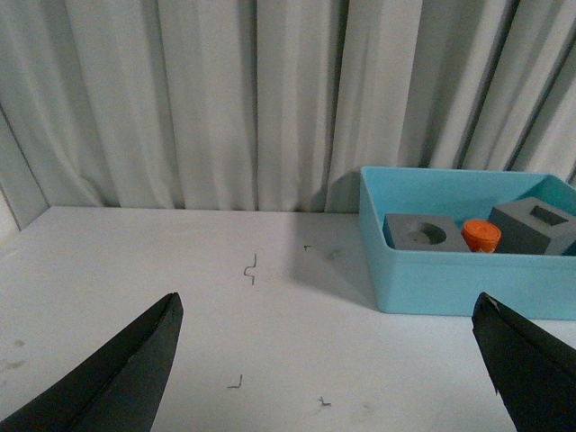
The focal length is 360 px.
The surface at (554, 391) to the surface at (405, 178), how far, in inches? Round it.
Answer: 22 inches
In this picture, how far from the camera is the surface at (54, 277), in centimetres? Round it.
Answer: 51 centimetres
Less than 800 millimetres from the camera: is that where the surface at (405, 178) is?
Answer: yes
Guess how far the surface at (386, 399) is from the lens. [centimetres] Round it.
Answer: 36 centimetres
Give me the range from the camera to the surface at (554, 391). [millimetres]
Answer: 73 millimetres
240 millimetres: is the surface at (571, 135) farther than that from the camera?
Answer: yes
